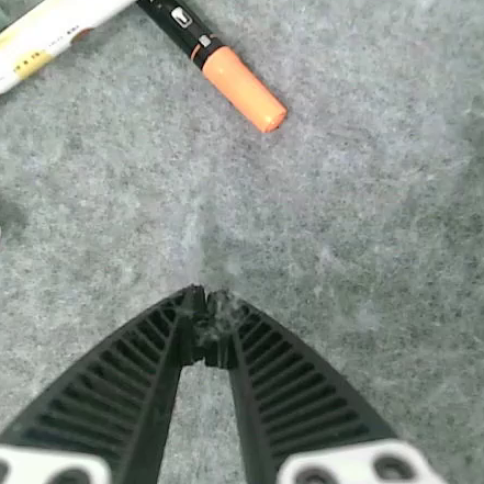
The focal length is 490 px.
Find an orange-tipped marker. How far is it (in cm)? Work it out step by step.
Position in the image: (238, 89)
Edges: (211, 55), (278, 126)
Size in pixels = √((278 - 211)² + (126 - 55)²) = 98 px
Actual size ≈ 2.8 cm
Depth = focal length × actual size / size in pixels = 490 × 2.8 / 98 = 14.0 cm
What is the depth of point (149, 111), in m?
0.15
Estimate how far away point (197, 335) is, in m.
0.12
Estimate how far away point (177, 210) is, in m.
0.14
